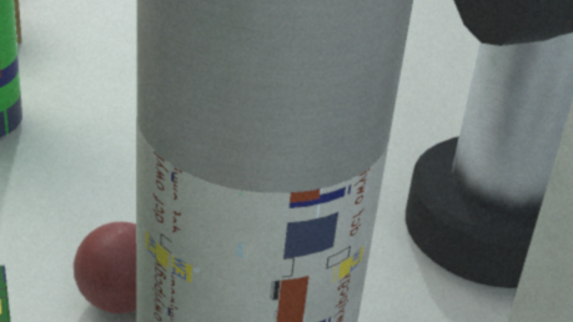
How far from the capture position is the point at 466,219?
0.53 meters

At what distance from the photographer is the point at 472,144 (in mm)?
528

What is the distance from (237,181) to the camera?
1.094 ft

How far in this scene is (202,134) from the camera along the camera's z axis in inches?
12.92

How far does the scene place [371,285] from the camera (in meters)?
0.54

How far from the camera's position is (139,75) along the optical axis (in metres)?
0.35

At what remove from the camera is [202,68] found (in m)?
0.32

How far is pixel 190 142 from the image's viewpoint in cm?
33.3
